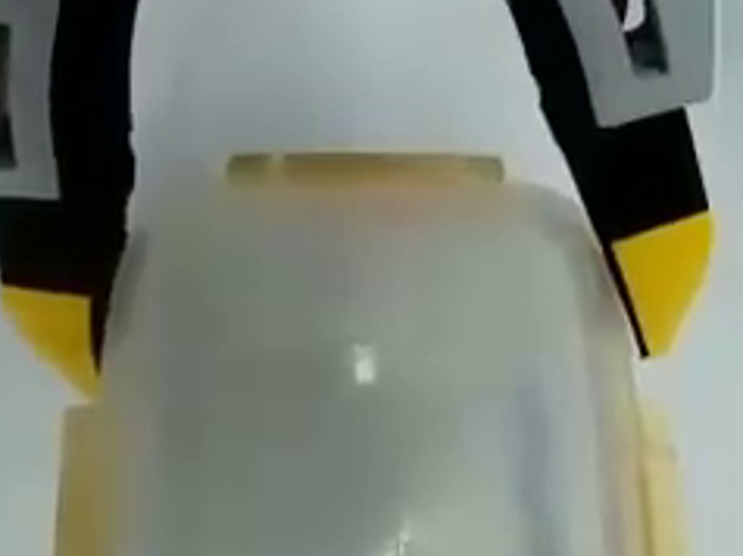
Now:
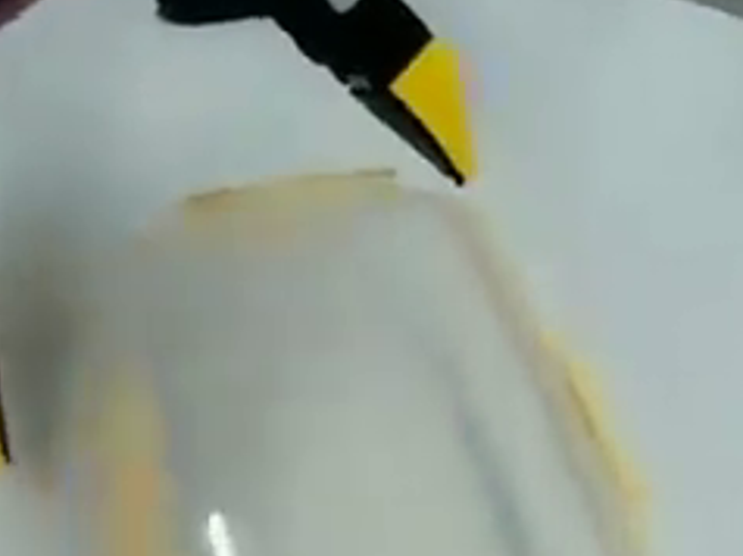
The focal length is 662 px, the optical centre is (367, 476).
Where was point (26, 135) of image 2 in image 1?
[329, 16]
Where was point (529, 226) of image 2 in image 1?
out of view
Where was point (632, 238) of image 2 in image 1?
out of view
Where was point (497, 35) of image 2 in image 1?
out of view
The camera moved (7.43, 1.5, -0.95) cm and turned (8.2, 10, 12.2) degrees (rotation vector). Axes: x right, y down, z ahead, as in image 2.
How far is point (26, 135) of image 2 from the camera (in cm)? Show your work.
In image 1: (329, 16)
Lens distortion: too large to triangulate
Estimated depth ≈ 27.9 cm
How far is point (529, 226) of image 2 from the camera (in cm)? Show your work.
In image 1: out of view, so can't triangulate
Estimated depth ≈ 29.0 cm
